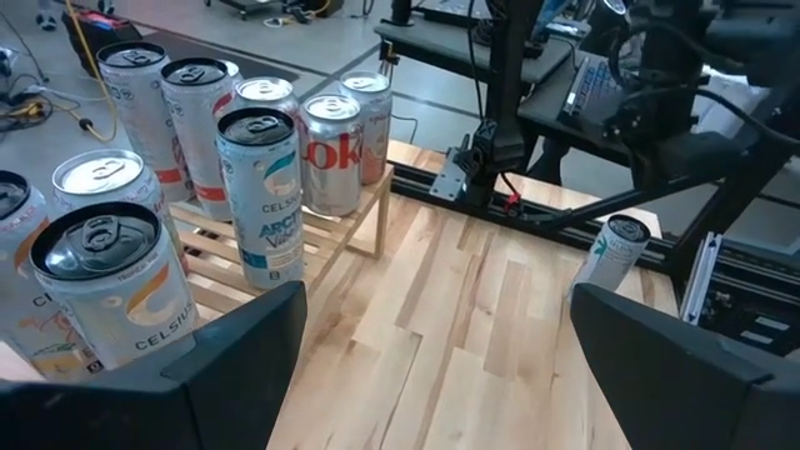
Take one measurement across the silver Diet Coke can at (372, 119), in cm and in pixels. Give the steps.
Real size: about 11.4 cm
Edges: (361, 72), (384, 167)
Apparent size = sqrt((384 - 361)^2 + (167 - 72)^2) = 98 px
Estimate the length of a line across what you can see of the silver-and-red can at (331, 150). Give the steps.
Real size: about 12.6 cm
Edges: (331, 95), (331, 215)
Apparent size = 215 - 95 = 120 px
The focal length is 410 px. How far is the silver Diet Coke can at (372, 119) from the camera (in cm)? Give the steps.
Distance = focal length * real size / apparent size = 410 * 11.4 / 98 = 47.7 cm
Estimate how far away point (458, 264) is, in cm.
66.1
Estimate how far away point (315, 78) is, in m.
3.004
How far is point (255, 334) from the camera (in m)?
0.077
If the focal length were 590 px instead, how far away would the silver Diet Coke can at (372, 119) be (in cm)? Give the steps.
Distance = focal length * real size / apparent size = 590 * 11.4 / 98 = 68.6 cm
